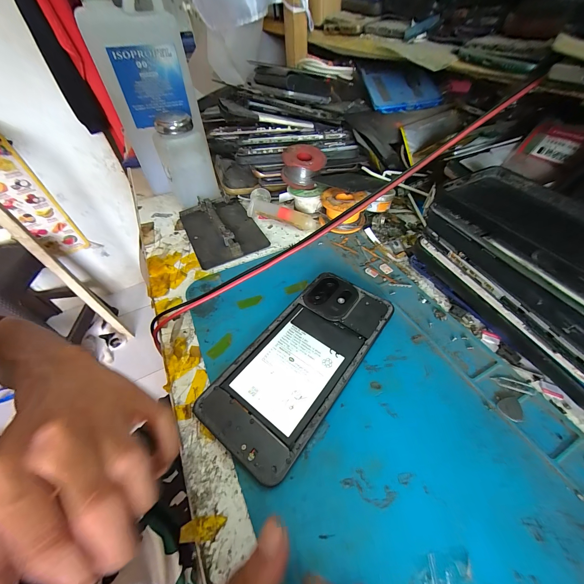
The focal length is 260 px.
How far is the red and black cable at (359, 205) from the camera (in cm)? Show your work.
Edges: (154, 341), (542, 76)
True span across the view ≈ 37.6 cm
Span in pixels = √((542 - 154)² + (341 - 76)²) = 470 px
Depth = focal length × true span / span in pixels = 260 × 37.6 / 470 = 20.8 cm
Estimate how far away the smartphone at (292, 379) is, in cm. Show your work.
Edges: (349, 282), (230, 454)
True span across the view ≈ 16.0 cm
Span in pixels = √((349 - 230)² + (454 - 282)²) = 209 px
Depth = focal length × true span / span in pixels = 260 × 16.0 / 209 = 19.9 cm
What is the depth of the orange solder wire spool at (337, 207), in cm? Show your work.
Edges: (319, 220), (365, 220)
True span across the view ≈ 5.2 cm
Span in pixels = 365 - 319 = 46 px
Depth = focal length × true span / span in pixels = 260 × 5.2 / 46 = 29.4 cm
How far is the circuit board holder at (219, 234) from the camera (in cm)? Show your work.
Edges: (192, 246), (253, 219)
True span across the view ≈ 8.0 cm
Span in pixels = √((253 - 192)² + (246 - 219)²) = 67 px
Depth = focal length × true span / span in pixels = 260 × 8.0 / 67 = 31.0 cm
